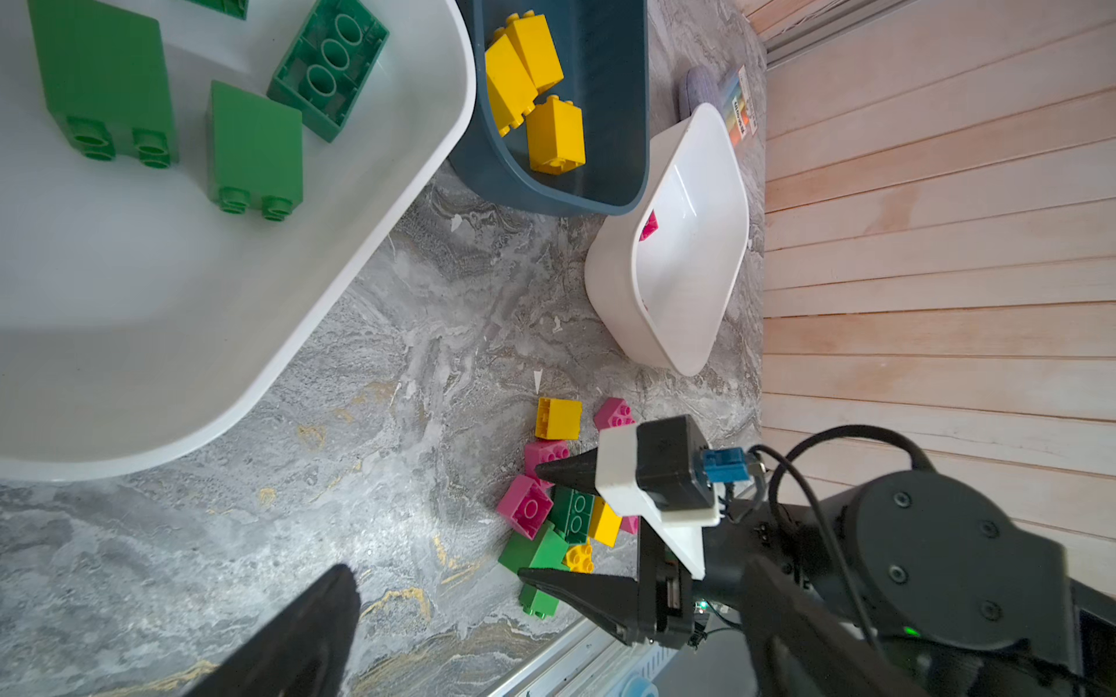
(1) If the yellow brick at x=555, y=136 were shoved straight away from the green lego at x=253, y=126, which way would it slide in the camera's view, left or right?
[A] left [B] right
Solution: B
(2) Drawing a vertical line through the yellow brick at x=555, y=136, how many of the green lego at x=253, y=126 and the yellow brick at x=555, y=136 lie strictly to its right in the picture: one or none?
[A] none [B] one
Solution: A
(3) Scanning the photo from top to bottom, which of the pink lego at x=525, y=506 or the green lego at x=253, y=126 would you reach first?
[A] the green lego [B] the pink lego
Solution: A
